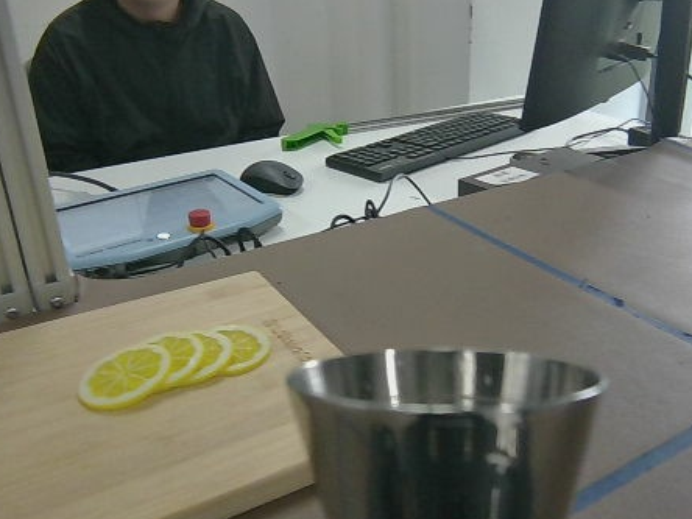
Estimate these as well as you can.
[request] Point (365, 463) — depth in meters? Return JSON.
[reply] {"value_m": 0.104}
[request] In this picture, how far from the camera is point (70, 97) in meters? Return JSON.
[reply] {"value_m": 1.506}
[request] how far away is point (270, 176) from the camera in this shot
[meters] Return JSON.
[reply] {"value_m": 1.139}
[request] Depth ordering question: point (293, 487) in front of point (70, 183) relative to the camera? Return JSON.
[reply] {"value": true}
[request] Of the two, point (443, 480) and point (504, 303), which one is farther back? Return JSON.
[reply] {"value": "point (504, 303)"}
